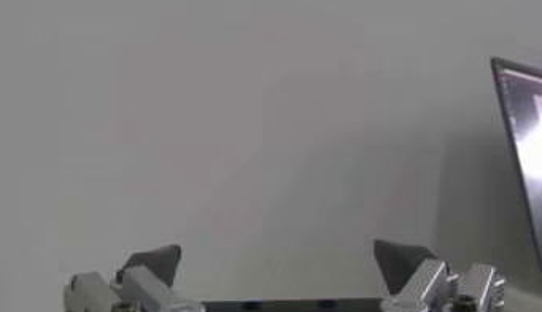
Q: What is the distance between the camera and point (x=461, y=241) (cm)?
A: 64.9 centimetres
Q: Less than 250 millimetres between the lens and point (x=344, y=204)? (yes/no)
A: no
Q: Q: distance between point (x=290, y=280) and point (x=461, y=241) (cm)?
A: 22.6 centimetres
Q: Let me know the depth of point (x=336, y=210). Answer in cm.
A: 60.2 centimetres
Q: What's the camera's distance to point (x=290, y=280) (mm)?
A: 584 millimetres
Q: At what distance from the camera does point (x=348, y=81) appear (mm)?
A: 609 millimetres
